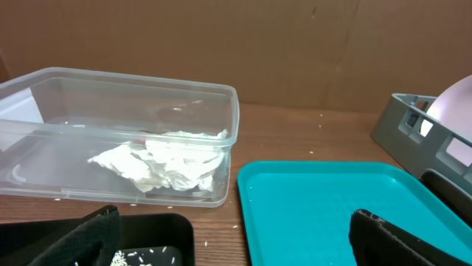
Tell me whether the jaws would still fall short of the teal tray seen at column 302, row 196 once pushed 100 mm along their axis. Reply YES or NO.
YES

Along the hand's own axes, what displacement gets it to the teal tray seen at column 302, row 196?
right by 96 mm, down by 163 mm, forward by 202 mm

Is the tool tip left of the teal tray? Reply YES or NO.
YES

